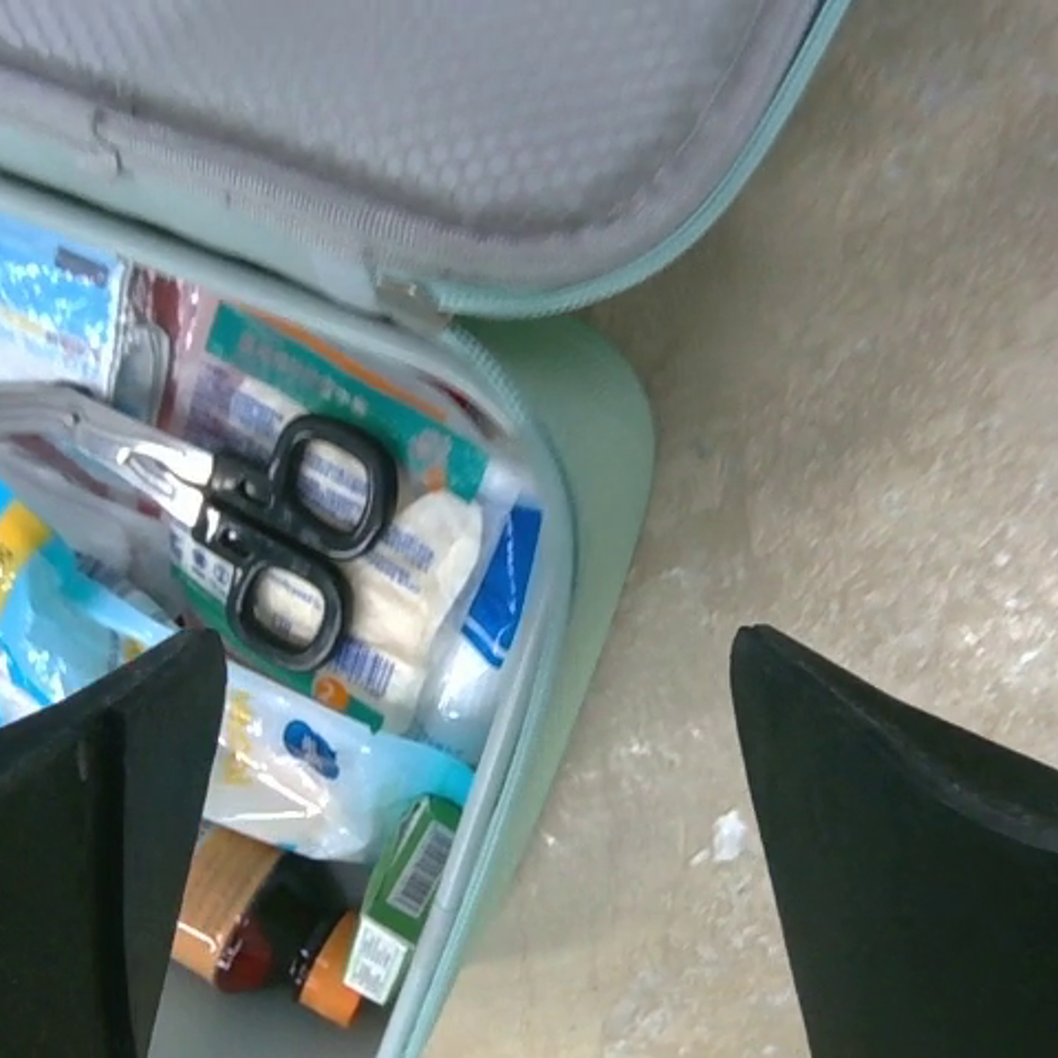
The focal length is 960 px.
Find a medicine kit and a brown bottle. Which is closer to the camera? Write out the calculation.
Medicine kit: pixel (82, 351), depth ≈ 24.1 cm
Brown bottle: pixel (265, 915), depth ≈ 27.1 cm
Comparison: 24.1 < 27.1
Closer: medicine kit
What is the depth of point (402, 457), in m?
0.216
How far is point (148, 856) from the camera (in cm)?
11.7
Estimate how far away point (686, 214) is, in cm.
14.1
